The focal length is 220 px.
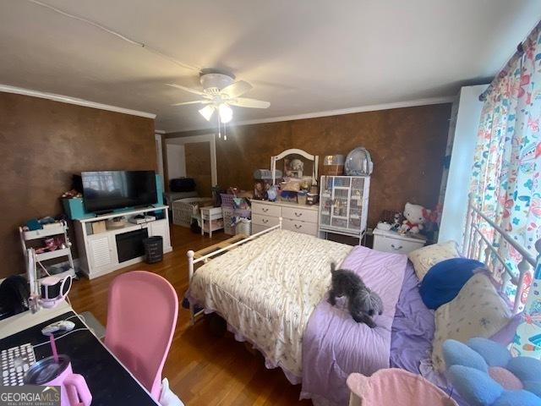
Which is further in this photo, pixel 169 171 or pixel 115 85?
pixel 169 171

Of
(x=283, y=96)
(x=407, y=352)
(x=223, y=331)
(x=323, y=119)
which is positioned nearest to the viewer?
(x=407, y=352)

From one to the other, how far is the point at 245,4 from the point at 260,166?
3.19m

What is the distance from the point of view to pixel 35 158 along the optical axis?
260 centimetres

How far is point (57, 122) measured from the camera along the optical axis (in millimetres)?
2709

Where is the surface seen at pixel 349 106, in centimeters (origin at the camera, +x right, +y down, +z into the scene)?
(108, -132, 303)

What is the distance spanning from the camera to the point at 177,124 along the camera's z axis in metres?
4.57

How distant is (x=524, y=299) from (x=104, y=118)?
4.36 m

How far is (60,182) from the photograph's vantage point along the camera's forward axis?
2.81 meters

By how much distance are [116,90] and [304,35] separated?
213cm

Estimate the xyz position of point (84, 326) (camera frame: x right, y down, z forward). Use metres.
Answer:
(-0.87, 0.58, 1.04)

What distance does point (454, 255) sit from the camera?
1763mm

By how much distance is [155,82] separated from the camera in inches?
83.6

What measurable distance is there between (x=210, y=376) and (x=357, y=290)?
47.6 inches

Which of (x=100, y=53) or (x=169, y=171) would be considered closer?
(x=100, y=53)

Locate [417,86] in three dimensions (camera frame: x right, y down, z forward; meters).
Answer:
(1.47, -1.17, 2.23)

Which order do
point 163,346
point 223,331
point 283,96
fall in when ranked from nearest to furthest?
1. point 163,346
2. point 223,331
3. point 283,96

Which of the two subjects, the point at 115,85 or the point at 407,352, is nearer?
the point at 407,352

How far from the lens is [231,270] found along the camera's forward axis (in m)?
1.86

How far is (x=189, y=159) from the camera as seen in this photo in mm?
5633

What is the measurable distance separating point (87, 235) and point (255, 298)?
2520mm

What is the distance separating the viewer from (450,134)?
97.7 inches

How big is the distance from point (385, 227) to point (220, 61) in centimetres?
269
